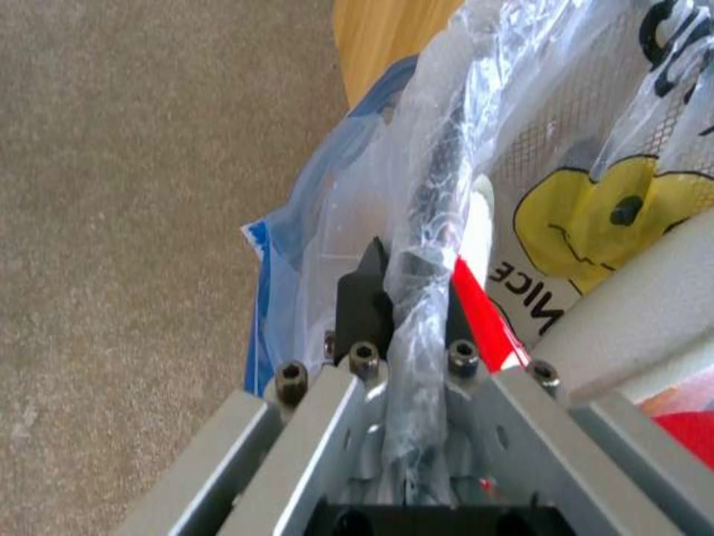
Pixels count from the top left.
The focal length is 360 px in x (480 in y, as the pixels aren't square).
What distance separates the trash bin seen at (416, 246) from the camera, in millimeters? 117 millimetres
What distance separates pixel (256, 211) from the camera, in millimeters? 463 millimetres
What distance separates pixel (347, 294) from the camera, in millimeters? 121 millimetres
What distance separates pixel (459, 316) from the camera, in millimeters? 112 millimetres
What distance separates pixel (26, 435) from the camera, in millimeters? 343 millimetres
